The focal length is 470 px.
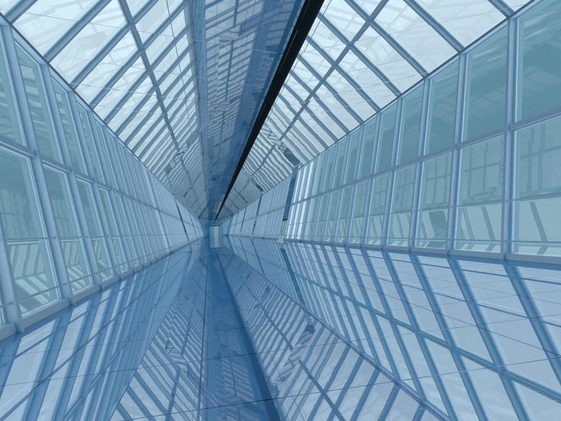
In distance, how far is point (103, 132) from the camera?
50.3 ft

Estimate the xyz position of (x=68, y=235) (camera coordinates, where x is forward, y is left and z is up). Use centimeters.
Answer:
(2130, 908, -97)

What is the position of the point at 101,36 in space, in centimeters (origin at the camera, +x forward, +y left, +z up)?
(754, 309, 288)

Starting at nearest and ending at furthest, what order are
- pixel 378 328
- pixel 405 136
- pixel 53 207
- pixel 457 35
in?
pixel 378 328 < pixel 457 35 < pixel 53 207 < pixel 405 136

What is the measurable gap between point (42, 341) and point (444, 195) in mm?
32970

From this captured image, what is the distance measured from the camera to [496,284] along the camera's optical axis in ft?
19.0

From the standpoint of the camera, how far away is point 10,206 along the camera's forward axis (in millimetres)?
25587

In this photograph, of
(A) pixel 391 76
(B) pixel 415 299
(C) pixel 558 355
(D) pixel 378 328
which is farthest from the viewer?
(A) pixel 391 76

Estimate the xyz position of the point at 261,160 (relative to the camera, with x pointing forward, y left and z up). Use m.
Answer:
(21.57, 0.88, 2.20)

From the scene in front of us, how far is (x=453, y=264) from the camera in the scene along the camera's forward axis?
839cm

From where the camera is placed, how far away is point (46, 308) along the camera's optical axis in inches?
255

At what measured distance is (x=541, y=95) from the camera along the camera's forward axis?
1682 inches

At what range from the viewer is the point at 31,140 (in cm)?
744

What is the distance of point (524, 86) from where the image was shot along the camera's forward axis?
42350 mm

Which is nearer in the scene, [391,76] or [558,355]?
[558,355]

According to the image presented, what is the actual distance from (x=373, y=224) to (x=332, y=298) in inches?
1032

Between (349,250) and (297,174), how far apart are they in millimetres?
12294

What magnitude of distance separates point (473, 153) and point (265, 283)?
3387cm

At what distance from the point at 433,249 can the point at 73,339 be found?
8.24 meters

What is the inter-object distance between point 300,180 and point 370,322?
2266cm

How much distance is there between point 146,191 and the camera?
915 inches

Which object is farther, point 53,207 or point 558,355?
point 53,207

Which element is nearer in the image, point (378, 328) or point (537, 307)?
point (378, 328)
